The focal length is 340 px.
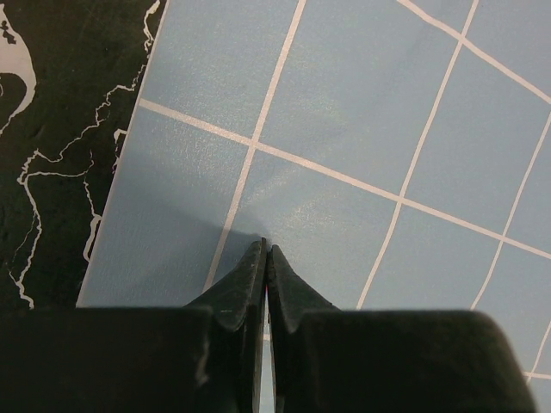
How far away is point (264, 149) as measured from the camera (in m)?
0.15

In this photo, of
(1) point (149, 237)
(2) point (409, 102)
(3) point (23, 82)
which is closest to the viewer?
(3) point (23, 82)

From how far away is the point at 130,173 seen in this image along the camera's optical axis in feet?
0.42

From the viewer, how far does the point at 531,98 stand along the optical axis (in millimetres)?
191

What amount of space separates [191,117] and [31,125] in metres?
0.06

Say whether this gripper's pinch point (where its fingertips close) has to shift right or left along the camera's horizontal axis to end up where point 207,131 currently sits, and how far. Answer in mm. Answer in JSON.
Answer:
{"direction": "left", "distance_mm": 24}

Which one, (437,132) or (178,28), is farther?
(437,132)

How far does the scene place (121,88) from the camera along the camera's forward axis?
0.12 meters

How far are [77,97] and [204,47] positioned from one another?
0.163 ft

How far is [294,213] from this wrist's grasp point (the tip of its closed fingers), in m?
0.02

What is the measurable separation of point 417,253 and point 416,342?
0.17 m

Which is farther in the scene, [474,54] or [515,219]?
[515,219]

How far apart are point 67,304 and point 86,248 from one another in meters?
0.02

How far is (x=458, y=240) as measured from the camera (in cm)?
19.7

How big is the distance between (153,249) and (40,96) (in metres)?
0.07

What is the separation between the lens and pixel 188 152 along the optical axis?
138 millimetres

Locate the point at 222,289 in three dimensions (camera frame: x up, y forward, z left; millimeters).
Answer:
(-22, 93, 13)

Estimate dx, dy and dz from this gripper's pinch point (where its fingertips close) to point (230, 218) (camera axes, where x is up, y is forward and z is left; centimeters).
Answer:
(1.5, 0.2, 1.6)

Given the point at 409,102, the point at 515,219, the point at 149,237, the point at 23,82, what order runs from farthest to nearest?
the point at 515,219 > the point at 409,102 > the point at 149,237 > the point at 23,82

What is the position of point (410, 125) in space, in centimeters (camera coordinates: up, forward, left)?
(4.2, 16.9, -7.1)

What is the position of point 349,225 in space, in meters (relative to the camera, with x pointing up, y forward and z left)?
(-0.009, 0.170, -0.040)

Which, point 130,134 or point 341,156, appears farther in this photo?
point 341,156

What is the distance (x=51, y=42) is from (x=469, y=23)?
0.608ft

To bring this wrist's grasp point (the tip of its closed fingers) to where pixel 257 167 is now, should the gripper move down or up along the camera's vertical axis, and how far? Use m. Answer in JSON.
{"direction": "up", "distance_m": 0.037}

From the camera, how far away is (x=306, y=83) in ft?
0.48

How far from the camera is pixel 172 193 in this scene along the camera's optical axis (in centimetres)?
14.0

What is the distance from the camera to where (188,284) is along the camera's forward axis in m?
0.15
